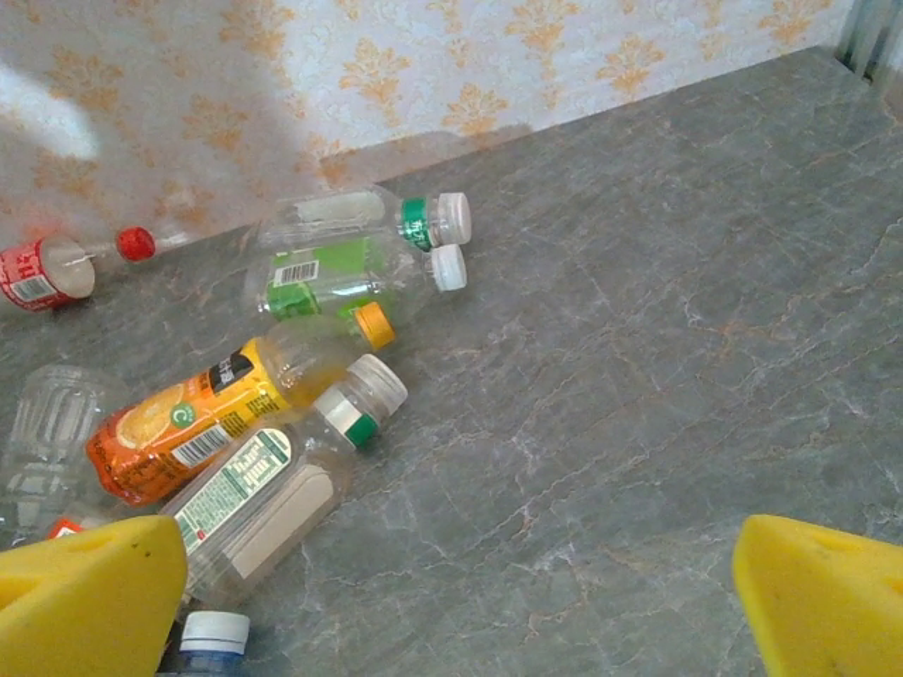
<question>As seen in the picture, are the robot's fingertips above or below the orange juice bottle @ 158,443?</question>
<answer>below</answer>
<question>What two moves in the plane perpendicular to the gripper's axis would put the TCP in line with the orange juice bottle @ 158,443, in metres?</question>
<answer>0.185 to the left, 0.137 down</answer>
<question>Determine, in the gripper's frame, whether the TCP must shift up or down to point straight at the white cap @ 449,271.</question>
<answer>down</answer>
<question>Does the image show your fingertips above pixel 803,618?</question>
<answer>yes</answer>
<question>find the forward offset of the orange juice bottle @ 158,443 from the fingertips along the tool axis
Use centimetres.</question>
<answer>20.7</answer>
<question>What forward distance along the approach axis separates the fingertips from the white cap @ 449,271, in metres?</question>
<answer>0.298</answer>
